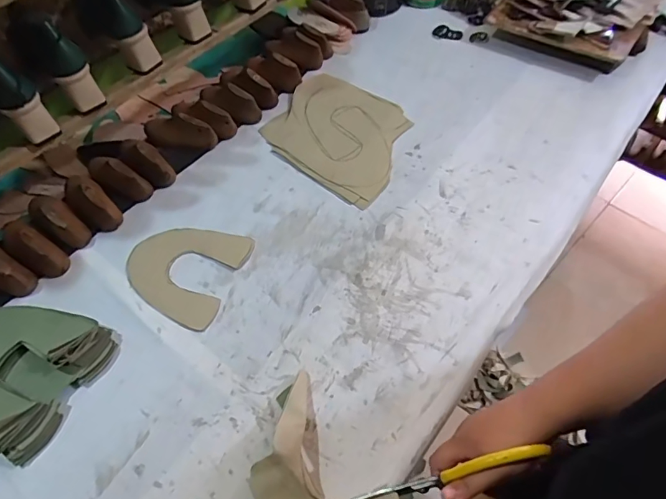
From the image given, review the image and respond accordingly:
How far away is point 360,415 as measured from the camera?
0.530 m

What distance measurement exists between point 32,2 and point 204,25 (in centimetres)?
39.4

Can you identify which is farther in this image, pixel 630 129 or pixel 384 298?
pixel 630 129

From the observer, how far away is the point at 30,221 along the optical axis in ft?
2.340

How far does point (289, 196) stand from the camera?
724mm

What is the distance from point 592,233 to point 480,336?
123.9 centimetres

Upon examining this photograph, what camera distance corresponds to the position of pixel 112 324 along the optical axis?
2.012 feet

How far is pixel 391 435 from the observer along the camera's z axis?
51.4 cm

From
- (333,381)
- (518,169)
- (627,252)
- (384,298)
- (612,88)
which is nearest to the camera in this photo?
(333,381)

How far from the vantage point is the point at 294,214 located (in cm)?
70.3

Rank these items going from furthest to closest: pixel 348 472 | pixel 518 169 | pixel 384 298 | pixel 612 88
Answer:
pixel 612 88 → pixel 518 169 → pixel 384 298 → pixel 348 472

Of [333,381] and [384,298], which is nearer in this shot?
[333,381]

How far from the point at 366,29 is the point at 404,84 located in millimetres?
197

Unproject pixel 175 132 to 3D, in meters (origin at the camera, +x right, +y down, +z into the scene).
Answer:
(-0.271, -0.201, 0.776)

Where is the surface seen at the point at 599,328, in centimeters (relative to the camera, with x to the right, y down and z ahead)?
(77.2, 22.8, 130.1)

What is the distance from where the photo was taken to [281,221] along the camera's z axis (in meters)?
0.695

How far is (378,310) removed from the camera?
602 millimetres

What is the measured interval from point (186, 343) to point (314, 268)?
0.201 meters

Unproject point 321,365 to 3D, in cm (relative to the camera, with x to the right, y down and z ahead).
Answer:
(-1.5, 14.6, 56.7)

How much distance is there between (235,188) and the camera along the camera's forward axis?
0.738 metres

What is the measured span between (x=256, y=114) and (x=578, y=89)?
58.6cm

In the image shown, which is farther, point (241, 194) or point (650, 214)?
point (650, 214)

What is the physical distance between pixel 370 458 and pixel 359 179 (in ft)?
1.347
